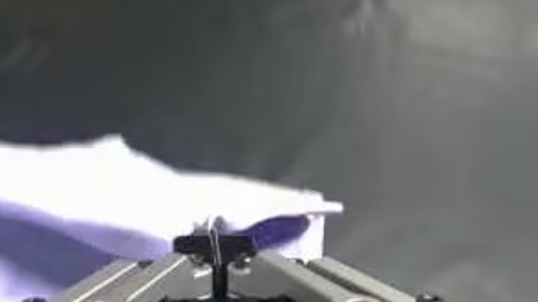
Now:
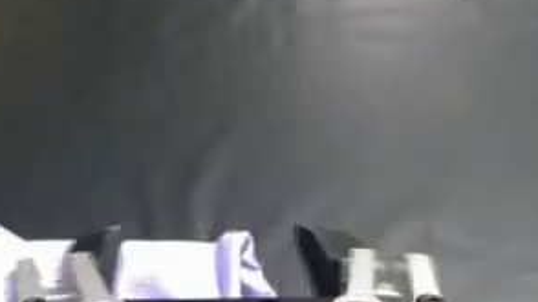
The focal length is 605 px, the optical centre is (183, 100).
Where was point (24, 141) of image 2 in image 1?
[131, 86]
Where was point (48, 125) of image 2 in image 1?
[155, 77]
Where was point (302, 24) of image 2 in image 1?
[407, 52]
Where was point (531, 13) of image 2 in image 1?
out of view
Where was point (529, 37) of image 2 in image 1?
out of view
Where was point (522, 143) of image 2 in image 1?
out of view
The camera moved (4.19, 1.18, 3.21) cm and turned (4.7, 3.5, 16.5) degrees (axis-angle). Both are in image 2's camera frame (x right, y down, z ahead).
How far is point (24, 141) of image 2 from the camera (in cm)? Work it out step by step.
Same point in image 1: (131, 86)
Lens distortion: small
Without the rotation = (131, 86) rotated by (-4.7, -3.5, -16.5) degrees = (99, 156)
Disparity in x = 99 - 24 = 75 px
Pixels from centre = 99 - 183 = -84 px
Depth = (focal length * move right - pixels from centre * move ahead) / disparity = (605 * 4.19 - (-84) * 3.21) / 75 = (2534.95 - (-269.64)) / 75 = 2804.59 / 75 = 37.4 cm
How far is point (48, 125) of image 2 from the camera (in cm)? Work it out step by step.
Same point in image 1: (155, 77)
Lens distortion: small
Without the rotation = (155, 77) rotated by (-4.7, -3.5, -16.5) degrees = (120, 140)
Disparity in x = 120 - 48 = 72 px
Pixels from centre = 120 - 183 = -63 px
Depth = (focal length * move right - pixels from centre * move ahead) / disparity = (605 * 4.19 - (-63) * 3.21) / 72 = (2534.95 - (-202.23)) / 72 = 2737.18 / 72 = 38.0 cm
